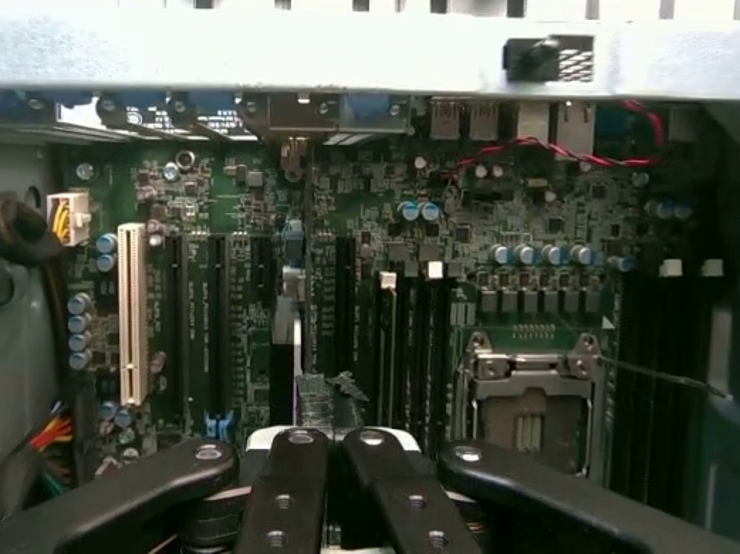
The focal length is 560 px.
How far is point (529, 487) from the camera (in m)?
0.089
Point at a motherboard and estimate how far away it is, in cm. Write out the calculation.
Position in the image: (435, 269)
Opposite edges: (68, 282), (621, 290)
Size in the image = sqrt((621 - 68)^2 + (290 - 282)^2) = 553 px
Real size: about 27.4 cm
Distance from the camera = focal length * real size / size in the image = 560 * 27.4 / 553 = 27.7 cm
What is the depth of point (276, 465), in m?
0.097
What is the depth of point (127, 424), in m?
0.272
